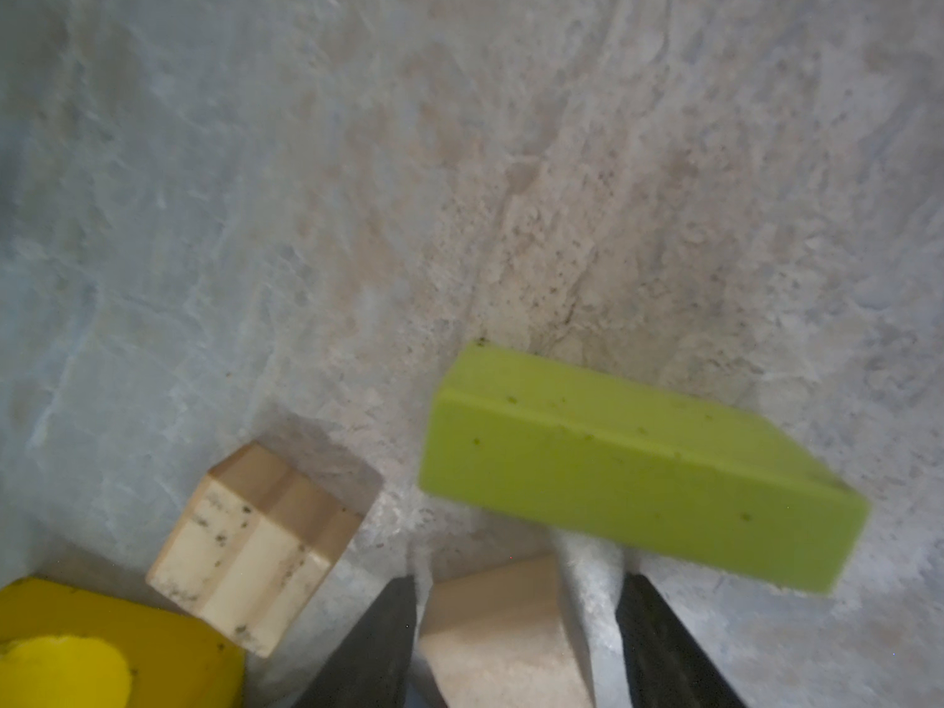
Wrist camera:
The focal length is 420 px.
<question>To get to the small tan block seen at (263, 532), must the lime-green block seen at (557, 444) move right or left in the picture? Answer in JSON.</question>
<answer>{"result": "left"}</answer>
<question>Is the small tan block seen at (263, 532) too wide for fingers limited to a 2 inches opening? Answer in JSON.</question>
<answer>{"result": false}</answer>
